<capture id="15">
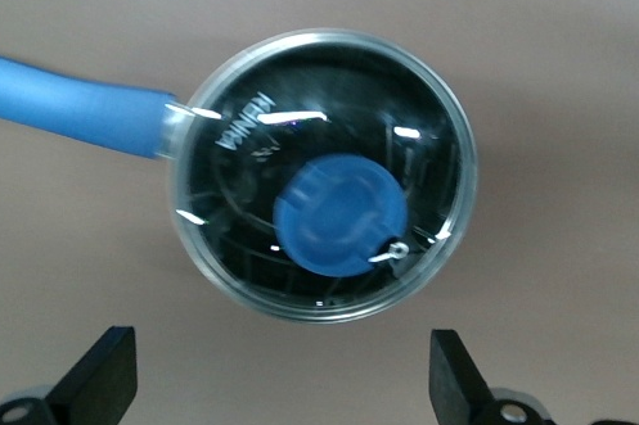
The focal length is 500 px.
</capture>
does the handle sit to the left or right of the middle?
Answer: left
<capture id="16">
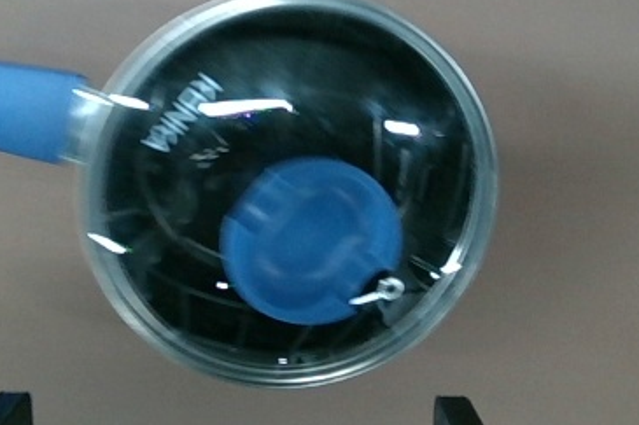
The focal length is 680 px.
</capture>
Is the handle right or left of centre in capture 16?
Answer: left
